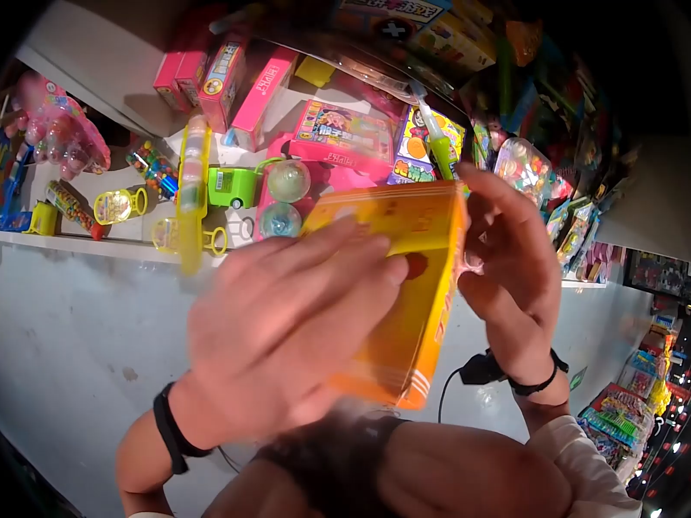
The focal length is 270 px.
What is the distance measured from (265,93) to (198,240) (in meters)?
0.161

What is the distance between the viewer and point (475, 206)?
155mm

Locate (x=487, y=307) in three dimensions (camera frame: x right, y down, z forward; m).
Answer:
(0.072, 0.025, 0.121)

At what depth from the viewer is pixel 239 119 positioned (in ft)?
0.665

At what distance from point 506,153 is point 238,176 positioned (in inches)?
12.90

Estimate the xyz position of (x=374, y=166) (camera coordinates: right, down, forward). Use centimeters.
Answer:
(2.9, -9.7, 26.6)

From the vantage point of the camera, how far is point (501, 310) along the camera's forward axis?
0.117 metres

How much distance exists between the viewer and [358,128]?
0.916ft

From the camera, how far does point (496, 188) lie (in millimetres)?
115

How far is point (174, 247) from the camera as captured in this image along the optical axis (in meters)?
0.249

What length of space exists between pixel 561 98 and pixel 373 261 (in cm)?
47.5

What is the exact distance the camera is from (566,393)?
0.738 ft

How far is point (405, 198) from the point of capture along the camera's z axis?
13.4cm

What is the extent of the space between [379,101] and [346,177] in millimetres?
123

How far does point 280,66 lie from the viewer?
0.663 feet

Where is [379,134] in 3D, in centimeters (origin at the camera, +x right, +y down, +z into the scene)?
(3.7, -14.5, 28.4)
